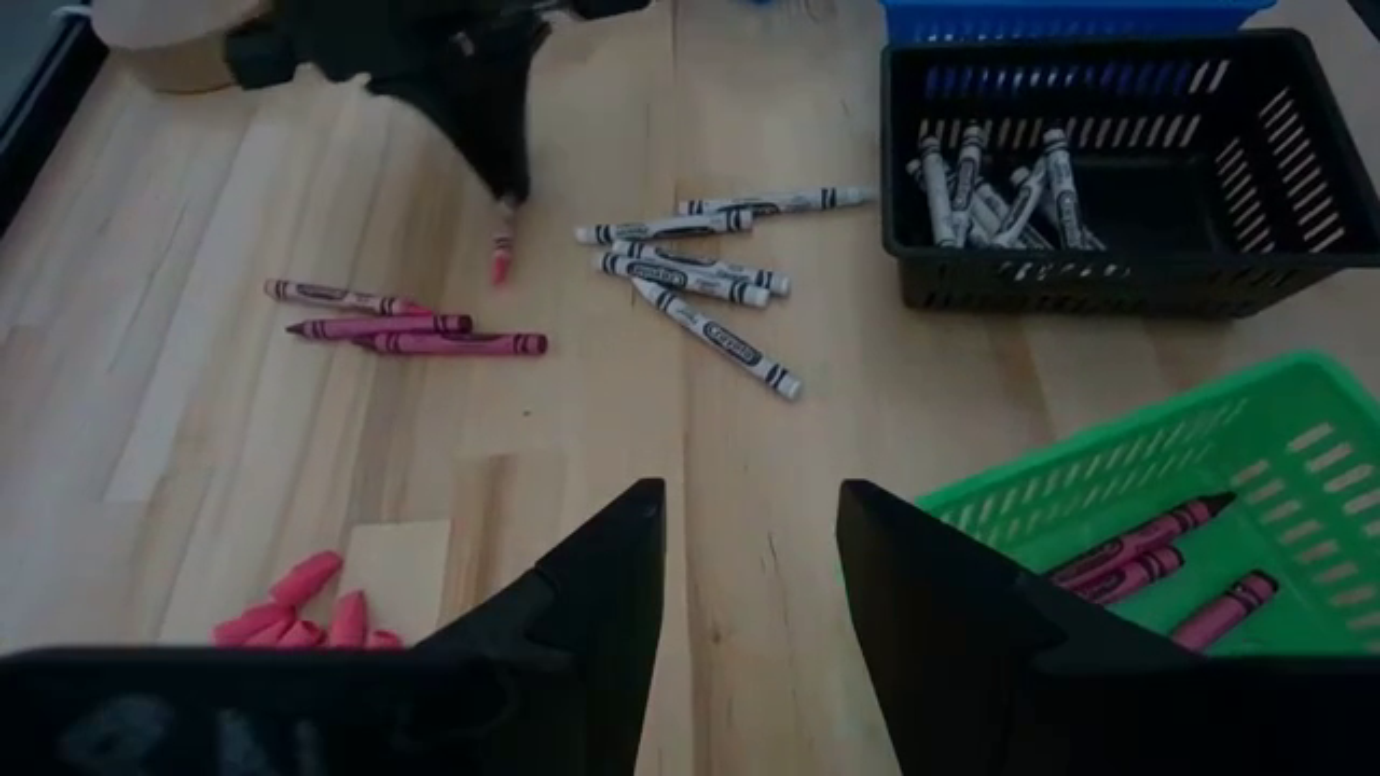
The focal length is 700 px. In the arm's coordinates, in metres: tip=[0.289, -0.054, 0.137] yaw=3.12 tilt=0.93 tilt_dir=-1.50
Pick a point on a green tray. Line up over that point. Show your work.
Green tray: at (1266, 434)
Going straight down, the gripper lands at: (779, 685)
Error right in the picture ≈ 0.157 m
Error up in the picture ≈ 0.063 m
Picture right, in the arm's axes = (cos(yaw), sin(yaw)) = (cos(3.12), sin(3.12)) = (-1.000, 0.022)
Picture up, in the arm's axes = (-sin(yaw), cos(yaw)) = (-0.022, -1.000)
Move = error right · picture right + error up · picture up = 0.157 · (-1.000, 0.022) + 0.063 · (-0.022, -1.000) = (-0.158, -0.060) m
Target = tip + move = (0.289, -0.054) + (-0.158, -0.060) = (0.131, -0.114) m
Length of the move = √((-0.158)² + (-0.060)²) = 0.169 m
Already lined up (within 0.02 m)? 0.169 ≥ 0.02, so no
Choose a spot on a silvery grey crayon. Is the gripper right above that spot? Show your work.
Silvery grey crayon: at (663, 300)
Going straight down, the gripper lands at: (779, 685)
Error right in the picture ≈ -0.039 m
Error up in the picture ≈ 0.153 m
Picture right, in the arm's axes = (cos(yaw), sin(yaw)) = (cos(3.12), sin(3.12)) = (-1.000, 0.022)
Picture up, in the arm's axes = (-sin(yaw), cos(yaw)) = (-0.022, -1.000)
Move = error right · picture right + error up · picture up = -0.039 · (-1.000, 0.022) + 0.153 · (-0.022, -1.000) = (0.036, -0.154) m
Target = tip + move = (0.289, -0.054) + (0.036, -0.154) = (0.325, -0.208) m
Length of the move = √(0.036² + (-0.154)²) = 0.158 m
Lined up (within 0.02 m)? 0.158 ≥ 0.02, so no
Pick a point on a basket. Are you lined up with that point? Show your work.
Basket: at (1223, 184)
Going straight down, the gripper lands at: (779, 685)
Error right in the picture ≈ 0.195 m
Error up in the picture ≈ 0.184 m
Picture right, in the arm's axes = (cos(yaw), sin(yaw)) = (cos(3.12), sin(3.12)) = (-1.000, 0.022)
Picture up, in the arm's axes = (-sin(yaw), cos(yaw)) = (-0.022, -1.000)
Move = error right · picture right + error up · picture up = 0.195 · (-1.000, 0.022) + 0.184 · (-0.022, -1.000) = (-0.199, -0.180) m
Target = tip + move = (0.289, -0.054) + (-0.199, -0.180) = (0.090, -0.234) m
Length of the move = √((-0.199)² + (-0.180)²) = 0.268 m
Lined up (within 0.02 m)? 0.268 ≥ 0.02, so no
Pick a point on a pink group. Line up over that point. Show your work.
Pink group: at (270, 628)
Going straight down, the gripper lands at: (779, 685)
Error right in the picture ≈ -0.179 m
Error up in the picture ≈ 0.021 m
Picture right, in the arm's axes = (cos(yaw), sin(yaw)) = (cos(3.12), sin(3.12)) = (-1.000, 0.022)
Picture up, in the arm's axes = (-sin(yaw), cos(yaw)) = (-0.022, -1.000)
Move = error right · picture right + error up · picture up = -0.179 · (-1.000, 0.022) + 0.021 · (-0.022, -1.000) = (0.179, -0.025) m
Target = tip + move = (0.289, -0.054) + (0.179, -0.025) = (0.468, -0.079) m
Length of the move = √(0.179² + (-0.025)²) = 0.181 m
Already lined up (within 0.02 m)? 0.181 ≥ 0.02, so no
